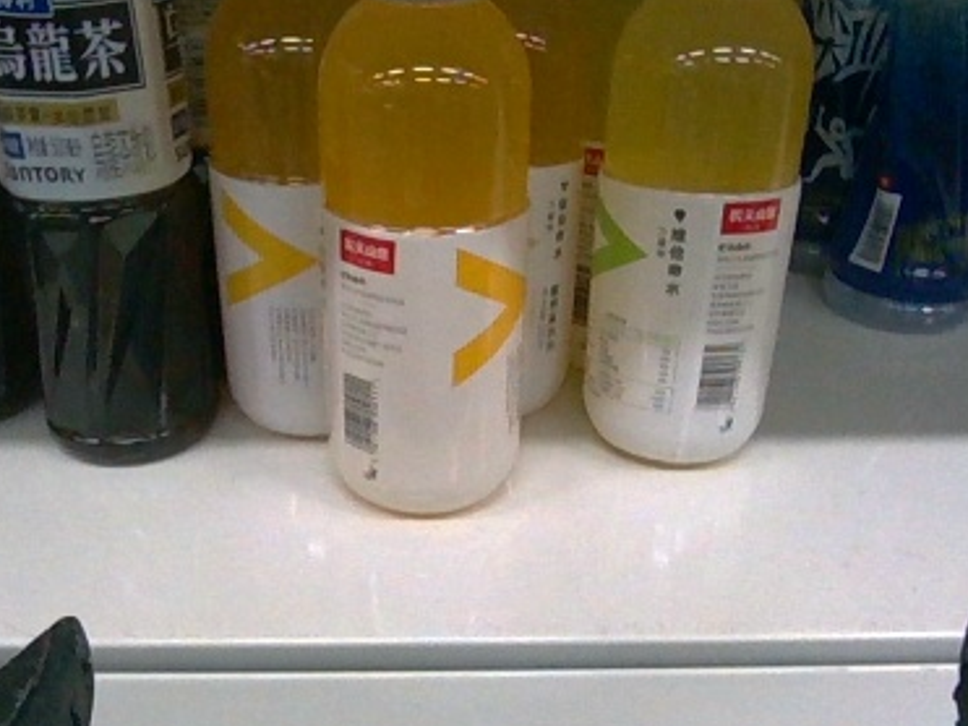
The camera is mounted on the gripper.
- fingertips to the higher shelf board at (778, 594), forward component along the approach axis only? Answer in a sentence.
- The higher shelf board at (778, 594) lies ahead of the gripper tips, along the gripper axis, by 17.5 cm.
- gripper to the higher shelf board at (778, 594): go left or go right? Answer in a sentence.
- To bring the tool in line with the higher shelf board at (778, 594), nudge it right.
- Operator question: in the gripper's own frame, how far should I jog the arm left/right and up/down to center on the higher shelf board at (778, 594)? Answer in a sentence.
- Aligning the claw with the higher shelf board at (778, 594) in gripper coordinates takes 9.7 cm right and 13.9 cm down.
